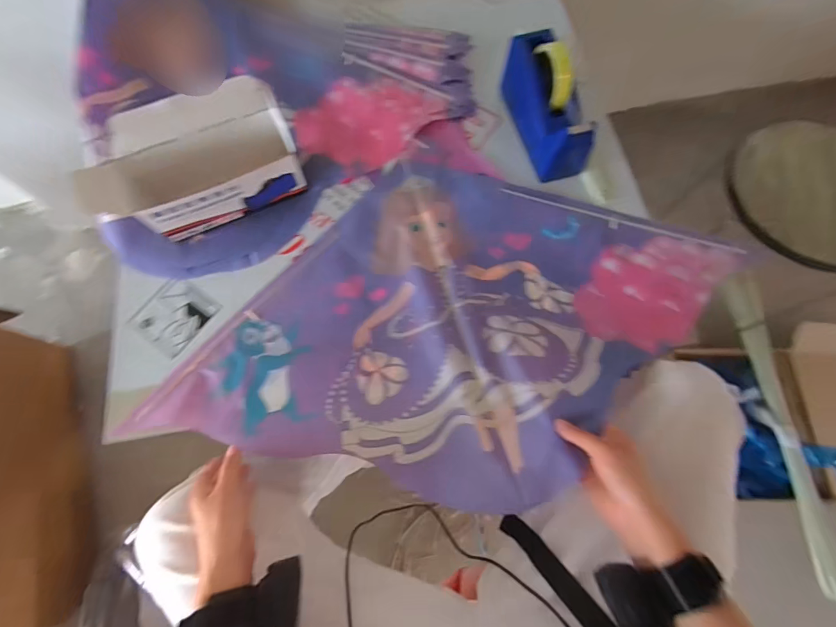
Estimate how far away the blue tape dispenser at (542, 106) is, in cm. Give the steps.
Edge pixels: (521, 34), (569, 178)
Physical span ≈ 22.7 cm
Span in pixels = sqrt((569 - 521)^2 + (178 - 34)^2) = 152 px
Focal length ≈ 390 px
Depth = focal length * physical span / span in pixels = 390 * 22.7 / 152 = 58.2 cm
